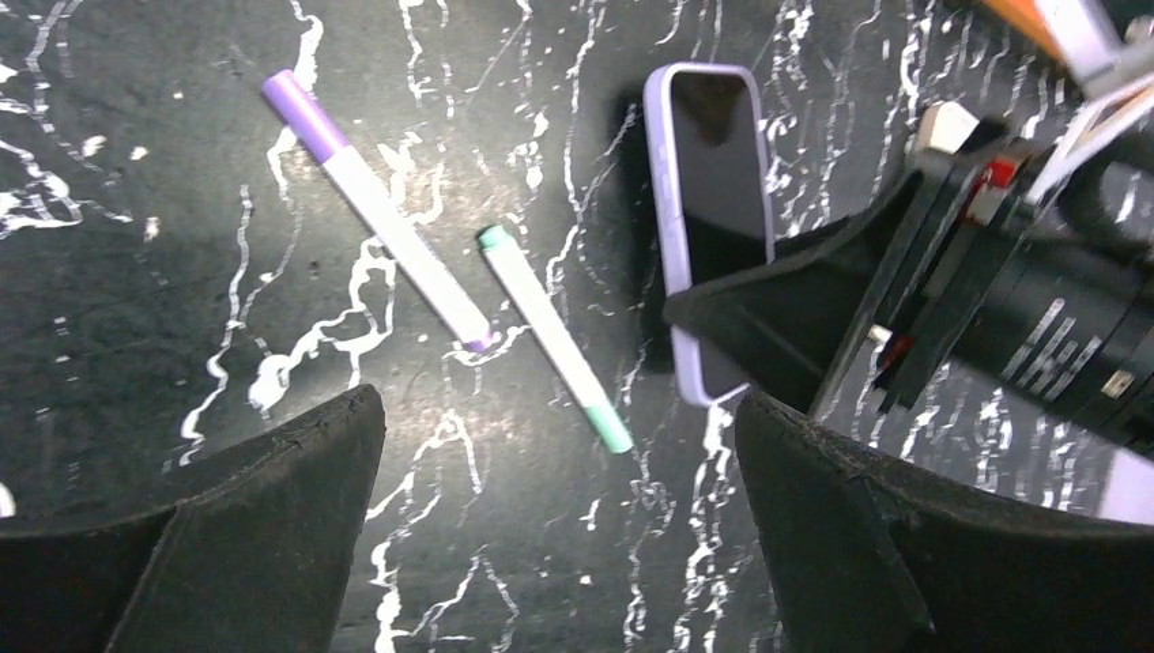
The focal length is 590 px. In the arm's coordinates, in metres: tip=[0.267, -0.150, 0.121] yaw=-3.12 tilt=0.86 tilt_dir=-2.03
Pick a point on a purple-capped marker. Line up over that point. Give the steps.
Purple-capped marker: at (374, 204)
Spot straight below the gripper: (438, 343)
Offset right in the picture ≈ -0.024 m
Offset up in the picture ≈ 0.055 m
Picture right, in the arm's axes = (cos(yaw), sin(yaw)) = (cos(-3.12), sin(-3.12)) = (-1.000, -0.022)
Picture up, in the arm's axes = (-sin(yaw), cos(yaw)) = (0.022, -1.000)
Move = offset right × picture right + offset up × picture up = -0.024 × (-1.000, -0.022) + 0.055 × (0.022, -1.000) = (0.025, -0.054) m
Goal = tip + move = (0.267, -0.150) + (0.025, -0.054) = (0.292, -0.204) m
Distance to move = √(0.025² + (-0.054)²) = 0.060 m
Lined up already (within 0.02 m)? 0.060 ≥ 0.02, so no
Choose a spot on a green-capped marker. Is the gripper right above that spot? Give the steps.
Green-capped marker: at (551, 333)
Spot straight below the gripper: (438, 343)
Offset right in the picture ≈ 0.048 m
Offset up in the picture ≈ 0.002 m
Picture right, in the arm's axes = (cos(yaw), sin(yaw)) = (cos(-3.12), sin(-3.12)) = (-1.000, -0.022)
Picture up, in the arm's axes = (-sin(yaw), cos(yaw)) = (0.022, -1.000)
Move = offset right × picture right + offset up × picture up = 0.048 × (-1.000, -0.022) + 0.002 × (0.022, -1.000) = (-0.048, -0.003) m
Goal = tip + move = (0.267, -0.150) + (-0.048, -0.003) = (0.219, -0.153) m
Distance to move = √((-0.048)² + (-0.003)²) = 0.048 m
Lined up (within 0.02 m)? 0.048 ≥ 0.02, so no
